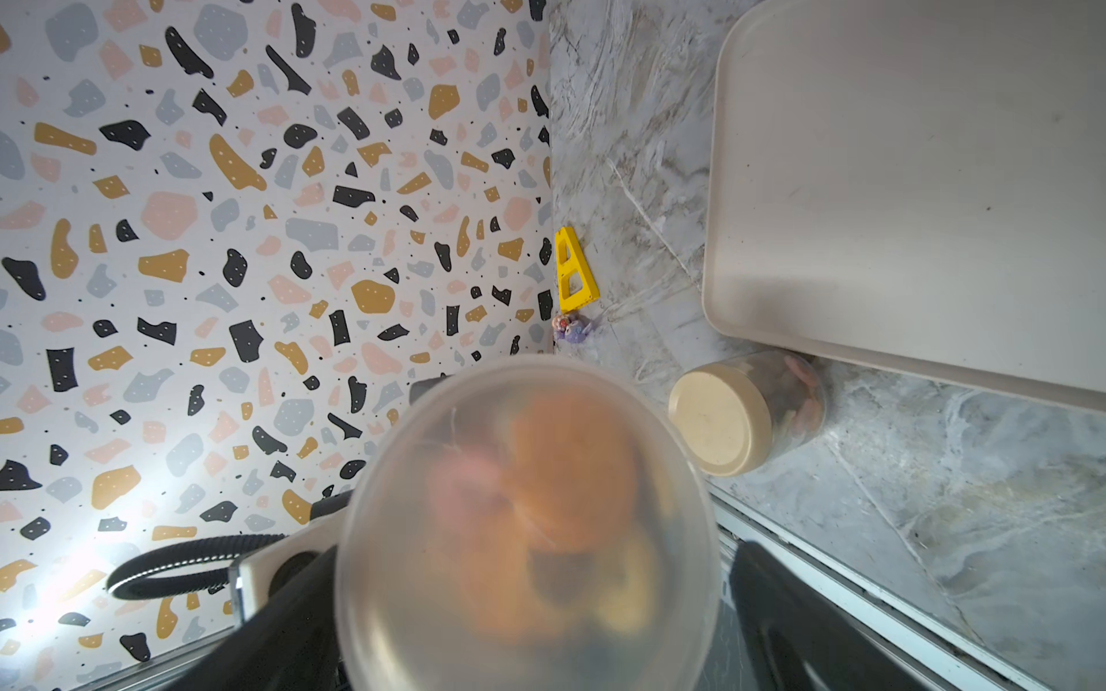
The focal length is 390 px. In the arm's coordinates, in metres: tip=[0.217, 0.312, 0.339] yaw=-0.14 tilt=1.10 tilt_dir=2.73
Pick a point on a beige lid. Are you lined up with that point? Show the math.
Beige lid: at (724, 419)
Spot straight below the gripper: (547, 563)
Offset right in the image ≈ -0.109 m, after correcting for the viewing angle (in raw pixels, the point is right of the landing spot)
Offset up in the image ≈ -0.046 m, after correcting for the viewing angle (in raw pixels, the point is above the landing spot)
Image right, in the arm's axes = (cos(yaw), sin(yaw)) = (cos(-0.14), sin(-0.14)) = (0.990, -0.140)
Image up, in the arm's axes = (-sin(yaw), cos(yaw)) = (0.140, 0.990)
Move = offset right · image right + offset up · image up = -0.109 · (0.990, -0.140) + (-0.046) · (0.140, 0.990) = (-0.114, -0.030) m
New position = tip + move = (0.217, 0.312) + (-0.114, -0.030) = (0.103, 0.282) m
Length of the move = √((-0.114)² + (-0.030)²) = 0.118 m
Lined up (within 0.02 m)? 0.118 ≥ 0.02, so no
